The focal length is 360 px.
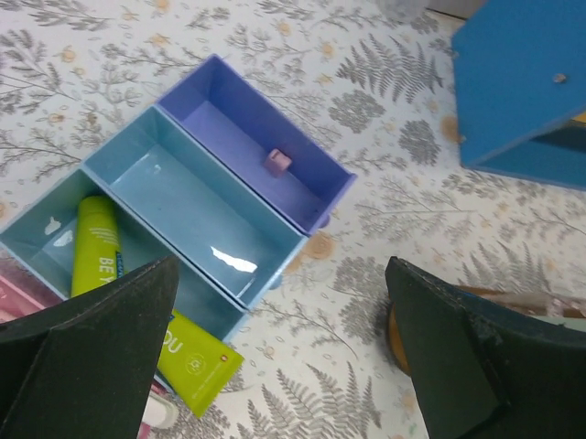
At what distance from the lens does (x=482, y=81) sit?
1.426 feet

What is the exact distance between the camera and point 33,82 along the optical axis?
1.094 ft

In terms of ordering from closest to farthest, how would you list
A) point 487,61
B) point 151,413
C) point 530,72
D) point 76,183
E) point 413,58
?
point 151,413 → point 76,183 → point 530,72 → point 487,61 → point 413,58

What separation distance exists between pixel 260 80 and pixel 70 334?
37.5cm

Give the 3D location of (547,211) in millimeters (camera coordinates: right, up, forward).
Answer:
(354, 15, 481)

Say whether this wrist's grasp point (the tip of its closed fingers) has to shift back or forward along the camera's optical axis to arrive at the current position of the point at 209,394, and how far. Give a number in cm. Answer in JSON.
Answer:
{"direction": "forward", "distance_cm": 8.3}

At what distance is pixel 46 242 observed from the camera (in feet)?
0.976

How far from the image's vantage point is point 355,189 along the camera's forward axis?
1.328 ft

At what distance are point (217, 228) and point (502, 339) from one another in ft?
0.967

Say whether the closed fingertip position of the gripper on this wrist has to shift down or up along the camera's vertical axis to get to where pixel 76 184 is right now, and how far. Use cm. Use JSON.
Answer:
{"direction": "up", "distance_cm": 4.7}

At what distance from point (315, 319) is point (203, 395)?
15.1cm

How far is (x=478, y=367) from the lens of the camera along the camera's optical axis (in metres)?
0.081

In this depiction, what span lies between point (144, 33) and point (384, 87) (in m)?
0.285

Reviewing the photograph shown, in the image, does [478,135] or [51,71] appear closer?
[51,71]

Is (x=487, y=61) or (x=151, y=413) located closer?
(x=151, y=413)

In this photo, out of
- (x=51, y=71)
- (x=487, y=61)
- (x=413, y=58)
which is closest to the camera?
(x=51, y=71)

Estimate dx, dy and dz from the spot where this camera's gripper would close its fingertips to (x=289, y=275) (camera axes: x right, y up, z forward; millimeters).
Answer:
(5, -35, 211)

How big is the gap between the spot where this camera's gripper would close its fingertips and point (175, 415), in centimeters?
14.6

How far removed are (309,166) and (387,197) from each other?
0.116 meters

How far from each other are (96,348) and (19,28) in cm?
39.5

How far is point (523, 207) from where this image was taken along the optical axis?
0.471 meters

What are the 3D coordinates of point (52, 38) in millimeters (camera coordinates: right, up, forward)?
(-229, 180, 348)

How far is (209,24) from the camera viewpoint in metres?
0.400

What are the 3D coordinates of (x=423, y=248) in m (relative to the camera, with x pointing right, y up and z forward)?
(0.158, -0.029, 0.412)

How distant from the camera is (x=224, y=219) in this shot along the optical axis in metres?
0.349

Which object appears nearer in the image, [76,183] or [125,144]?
[76,183]

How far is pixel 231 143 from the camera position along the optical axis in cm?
37.0
